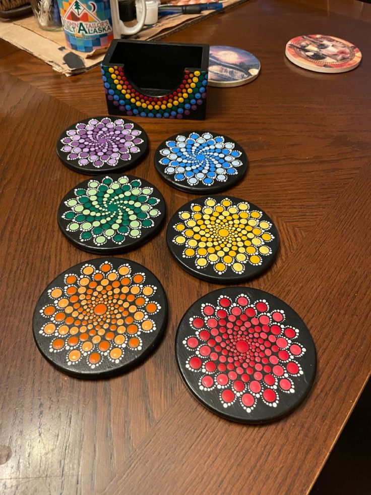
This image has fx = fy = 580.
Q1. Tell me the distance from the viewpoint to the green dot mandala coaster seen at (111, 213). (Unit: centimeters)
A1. 50.4

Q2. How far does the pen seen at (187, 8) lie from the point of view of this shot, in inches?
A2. 31.7

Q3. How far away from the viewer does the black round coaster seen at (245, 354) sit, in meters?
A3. 0.419

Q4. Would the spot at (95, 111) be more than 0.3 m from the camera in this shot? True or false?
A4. true

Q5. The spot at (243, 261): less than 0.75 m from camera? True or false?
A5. true

